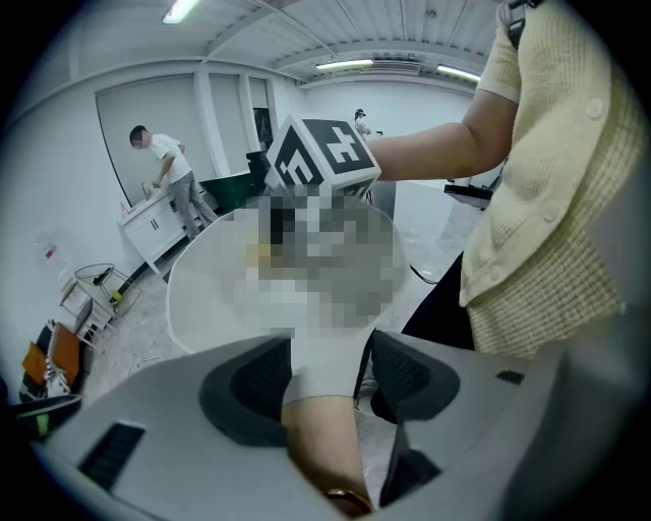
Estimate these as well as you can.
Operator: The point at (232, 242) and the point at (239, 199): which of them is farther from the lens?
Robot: the point at (239, 199)
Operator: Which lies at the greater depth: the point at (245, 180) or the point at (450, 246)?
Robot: the point at (245, 180)
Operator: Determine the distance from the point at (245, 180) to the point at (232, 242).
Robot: 2.48m
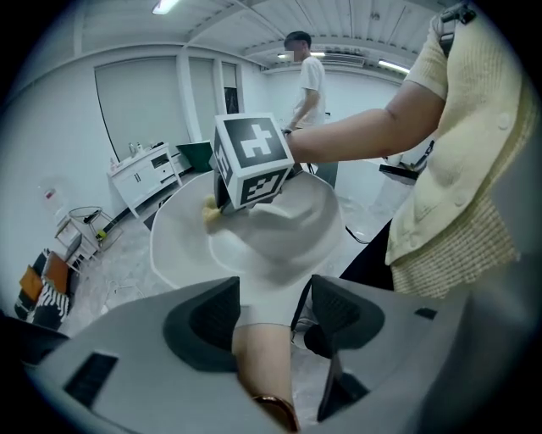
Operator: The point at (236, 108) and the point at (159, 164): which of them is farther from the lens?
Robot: the point at (236, 108)
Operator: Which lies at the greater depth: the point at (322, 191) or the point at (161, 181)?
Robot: the point at (161, 181)
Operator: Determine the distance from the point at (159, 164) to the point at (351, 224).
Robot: 2.91m
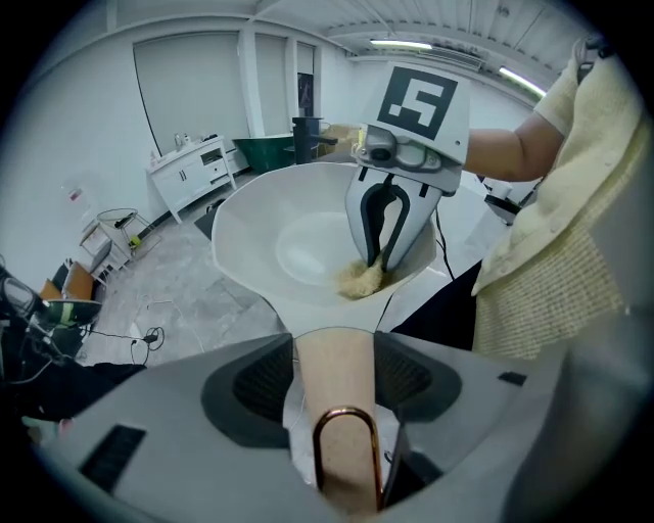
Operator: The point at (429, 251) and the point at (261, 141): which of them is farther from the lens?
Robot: the point at (261, 141)
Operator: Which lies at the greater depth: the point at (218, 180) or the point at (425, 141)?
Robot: the point at (218, 180)
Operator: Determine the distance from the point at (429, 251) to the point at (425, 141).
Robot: 0.11m
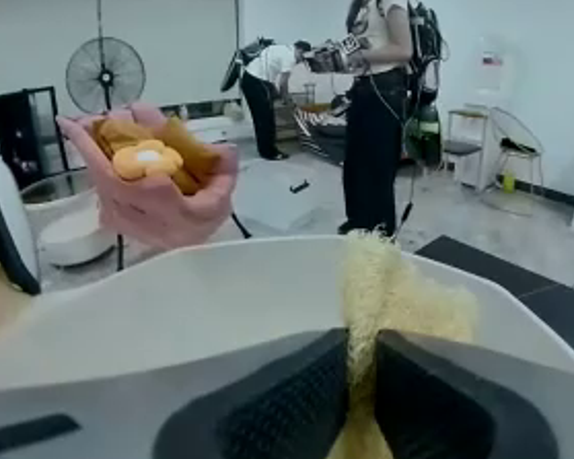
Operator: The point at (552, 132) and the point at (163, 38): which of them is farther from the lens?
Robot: the point at (163, 38)
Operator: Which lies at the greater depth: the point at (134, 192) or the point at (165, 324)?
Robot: the point at (134, 192)
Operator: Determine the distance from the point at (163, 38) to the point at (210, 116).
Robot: 1.20m
